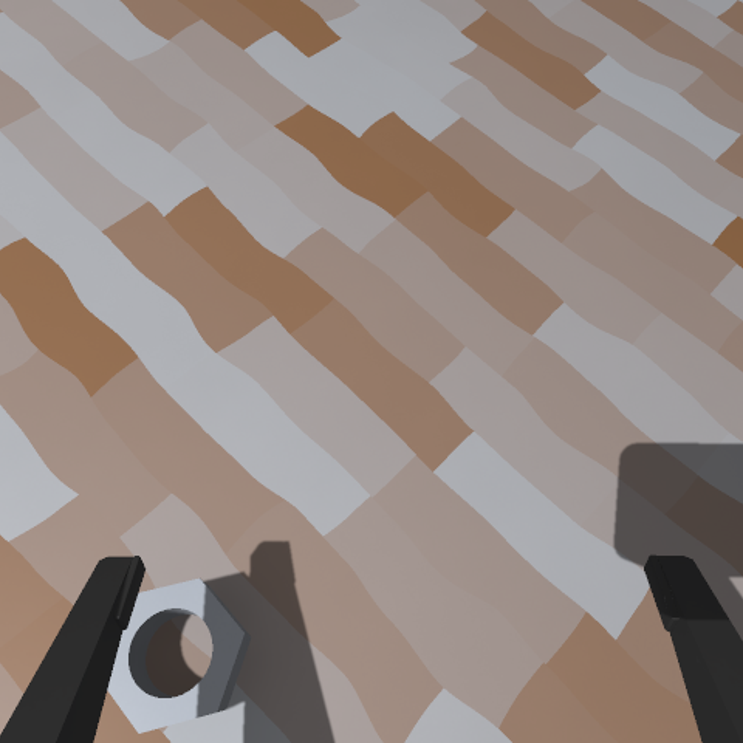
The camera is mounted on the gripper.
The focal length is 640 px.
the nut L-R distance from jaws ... left: 64 millimeters
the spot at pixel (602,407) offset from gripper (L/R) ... right: 73 millimeters
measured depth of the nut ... 165 millimeters
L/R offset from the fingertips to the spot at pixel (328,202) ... left: 23 millimeters
